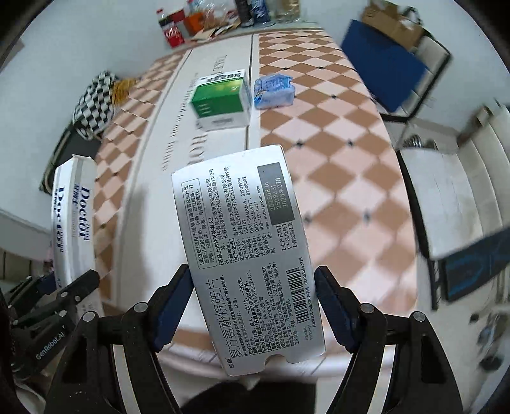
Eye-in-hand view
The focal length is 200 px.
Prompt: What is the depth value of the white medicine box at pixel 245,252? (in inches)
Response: Looks like 4.3 inches.

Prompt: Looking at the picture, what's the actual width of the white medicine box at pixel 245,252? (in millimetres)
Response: 70 millimetres wide.

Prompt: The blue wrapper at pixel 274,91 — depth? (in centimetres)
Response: About 29.9 centimetres from the camera.

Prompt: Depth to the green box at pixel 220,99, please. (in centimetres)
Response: Roughly 25.6 centimetres from the viewpoint.

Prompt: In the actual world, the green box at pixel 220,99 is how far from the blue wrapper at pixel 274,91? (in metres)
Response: I get 0.109 metres.

